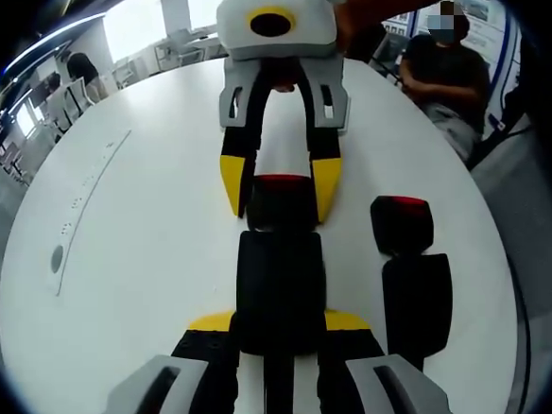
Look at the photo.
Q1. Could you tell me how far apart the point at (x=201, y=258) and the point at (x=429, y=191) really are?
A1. 0.238 m

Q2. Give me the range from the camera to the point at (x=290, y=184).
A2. 0.146 m

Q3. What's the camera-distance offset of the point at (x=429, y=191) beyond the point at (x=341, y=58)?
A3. 0.061 m

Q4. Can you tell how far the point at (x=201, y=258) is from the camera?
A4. 0.141 m

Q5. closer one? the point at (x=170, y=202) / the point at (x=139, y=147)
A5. The point at (x=170, y=202)

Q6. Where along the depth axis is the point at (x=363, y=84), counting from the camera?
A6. 0.348 m

